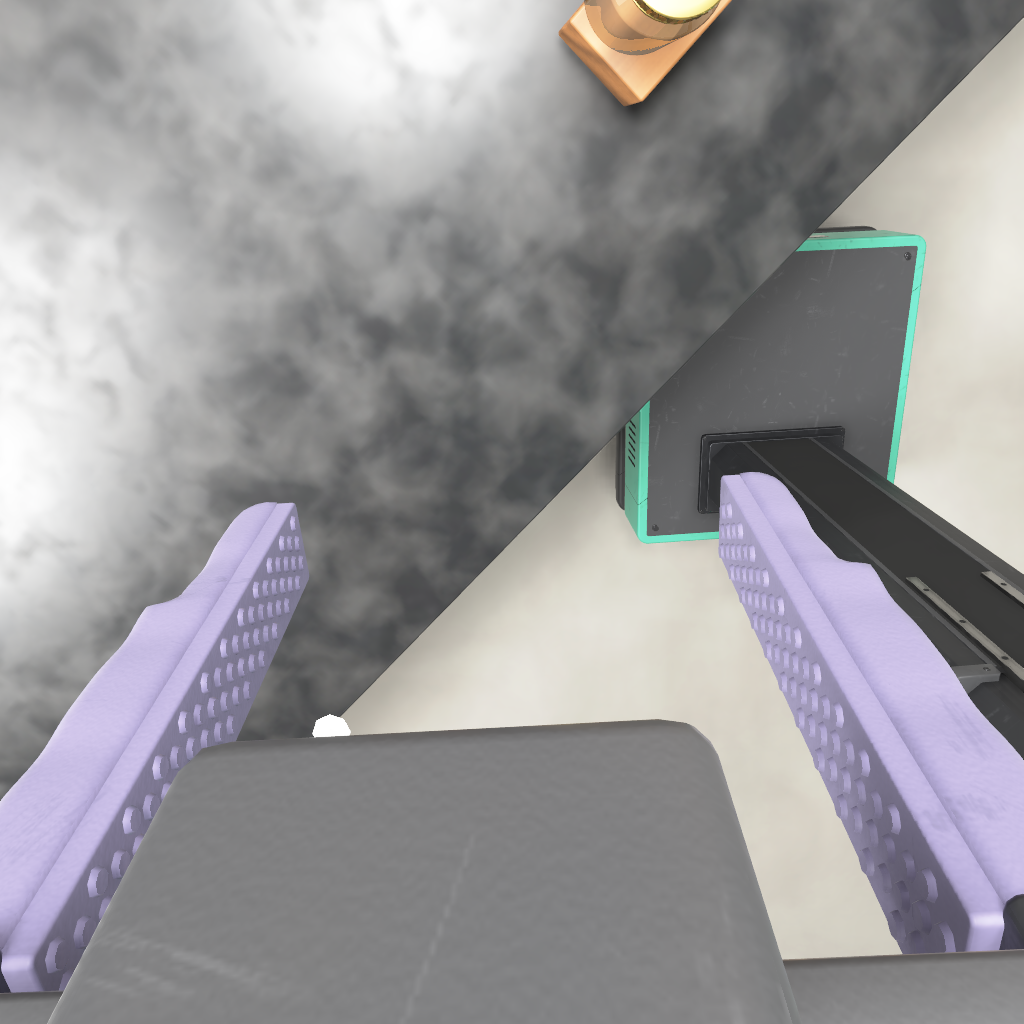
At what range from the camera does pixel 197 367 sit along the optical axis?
0.58 m

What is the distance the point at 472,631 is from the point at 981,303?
105.9 cm

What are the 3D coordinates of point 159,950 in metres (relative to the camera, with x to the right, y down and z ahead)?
(-0.015, 0.019, 0.038)

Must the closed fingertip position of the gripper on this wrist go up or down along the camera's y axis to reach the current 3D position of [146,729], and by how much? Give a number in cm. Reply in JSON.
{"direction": "down", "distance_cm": 2.3}

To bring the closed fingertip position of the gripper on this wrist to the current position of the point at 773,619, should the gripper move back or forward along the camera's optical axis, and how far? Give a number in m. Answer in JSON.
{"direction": "back", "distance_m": 0.037}

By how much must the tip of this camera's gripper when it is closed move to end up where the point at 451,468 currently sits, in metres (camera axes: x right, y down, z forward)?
(-0.043, -0.034, 0.456)

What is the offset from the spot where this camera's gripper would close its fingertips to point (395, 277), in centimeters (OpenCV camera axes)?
(-7.7, -15.8, 40.3)

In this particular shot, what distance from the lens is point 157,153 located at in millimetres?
533

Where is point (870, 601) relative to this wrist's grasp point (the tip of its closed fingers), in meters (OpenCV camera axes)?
(0.050, 0.009, -0.050)

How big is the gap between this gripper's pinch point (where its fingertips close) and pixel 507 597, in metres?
1.44

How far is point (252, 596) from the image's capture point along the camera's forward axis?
0.455 feet

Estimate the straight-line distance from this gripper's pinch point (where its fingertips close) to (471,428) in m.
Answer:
0.45

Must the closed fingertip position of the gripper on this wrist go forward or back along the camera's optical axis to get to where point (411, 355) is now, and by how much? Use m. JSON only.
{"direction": "forward", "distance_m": 0.424}

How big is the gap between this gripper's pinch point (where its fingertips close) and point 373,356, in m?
0.45

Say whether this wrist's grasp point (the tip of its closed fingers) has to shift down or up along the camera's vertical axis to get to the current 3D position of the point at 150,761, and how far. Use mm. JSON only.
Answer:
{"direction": "down", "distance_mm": 26}

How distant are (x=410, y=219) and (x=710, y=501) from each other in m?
0.82

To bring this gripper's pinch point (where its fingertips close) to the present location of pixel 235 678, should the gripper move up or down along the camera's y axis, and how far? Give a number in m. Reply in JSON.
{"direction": "down", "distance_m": 0.022}

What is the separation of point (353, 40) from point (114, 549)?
1.251 ft

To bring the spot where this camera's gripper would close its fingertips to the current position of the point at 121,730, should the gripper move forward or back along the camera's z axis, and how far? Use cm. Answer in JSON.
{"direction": "back", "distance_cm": 6.5}

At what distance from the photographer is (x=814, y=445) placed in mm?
1223
